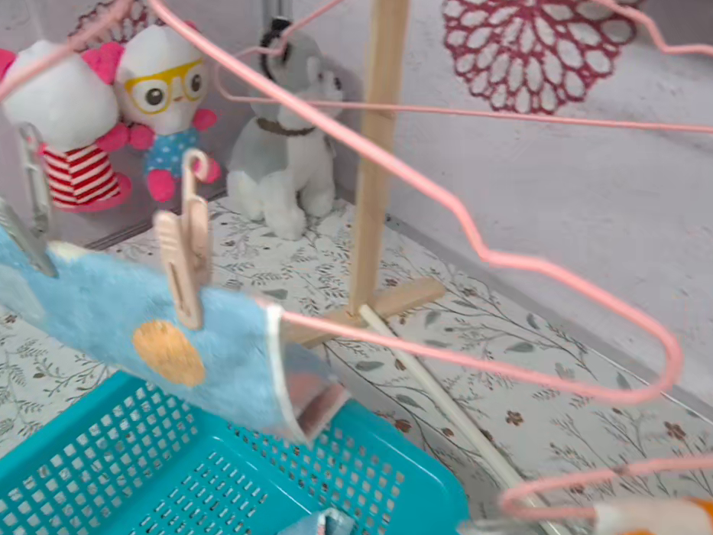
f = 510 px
camera-to-surface at (398,49) distance ... 42.8 centimetres.
depth difference (the surface at (168,76) farther than the surface at (125,452)) ... 25.6 centimetres.
the surface at (241,164) or the surface at (405,526) nearer camera ... The surface at (405,526).
est. distance the surface at (536,89) to the surface at (168,76) ... 42.5 centimetres.
distance camera to the surface at (536,89) ... 59.6 centimetres.
